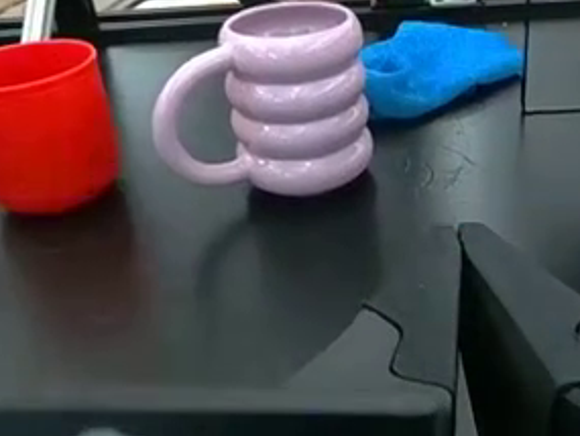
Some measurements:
<question>Measure the width of the lilac mug at (285, 53) from the image.
1: 12 centimeters
2: 25 centimeters</question>
<answer>1: 12 centimeters</answer>
<question>What is the distance between the camera and the blue cloth at (442, 60)?
1: 55 centimeters
2: 28 centimeters
3: 14 centimeters</question>
<answer>1: 55 centimeters</answer>
<question>What's the distance from my viewpoint to the red mug at (17, 96)?
1: 9 centimeters
2: 37 centimeters
3: 19 centimeters
4: 5 centimeters</question>
<answer>2: 37 centimeters</answer>
